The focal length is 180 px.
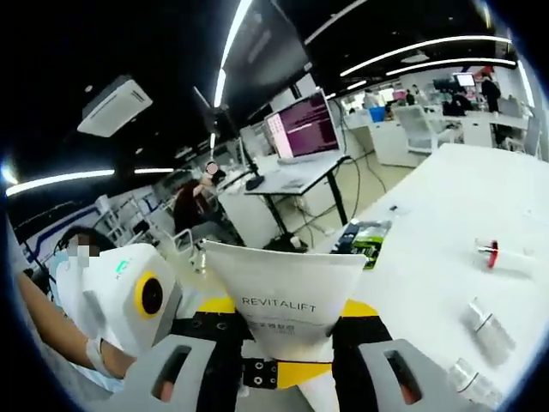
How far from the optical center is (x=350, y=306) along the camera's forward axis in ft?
0.292

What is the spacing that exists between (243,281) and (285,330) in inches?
1.48

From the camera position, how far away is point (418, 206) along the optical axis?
384 mm

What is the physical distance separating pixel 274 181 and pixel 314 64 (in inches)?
16.23

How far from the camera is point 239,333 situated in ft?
0.225

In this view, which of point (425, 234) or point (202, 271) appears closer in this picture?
point (425, 234)

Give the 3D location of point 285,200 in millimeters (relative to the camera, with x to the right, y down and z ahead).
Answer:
(-12, -236, 2869)

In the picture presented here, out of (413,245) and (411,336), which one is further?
(413,245)

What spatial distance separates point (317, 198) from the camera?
2.018 meters

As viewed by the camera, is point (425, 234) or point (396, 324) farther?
point (425, 234)

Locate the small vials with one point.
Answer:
[485,322]

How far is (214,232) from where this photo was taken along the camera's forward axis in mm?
2111

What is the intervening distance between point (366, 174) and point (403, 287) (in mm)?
2717

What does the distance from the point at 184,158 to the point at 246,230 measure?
386.3cm

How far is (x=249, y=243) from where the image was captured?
71.86 inches

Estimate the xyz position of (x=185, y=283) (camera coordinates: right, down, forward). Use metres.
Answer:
(-1.299, 0.884, 1.980)

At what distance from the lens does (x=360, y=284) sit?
284 millimetres

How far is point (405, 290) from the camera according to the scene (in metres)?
0.227

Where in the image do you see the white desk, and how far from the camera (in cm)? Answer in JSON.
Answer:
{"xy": [437, 215], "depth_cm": 32.0}
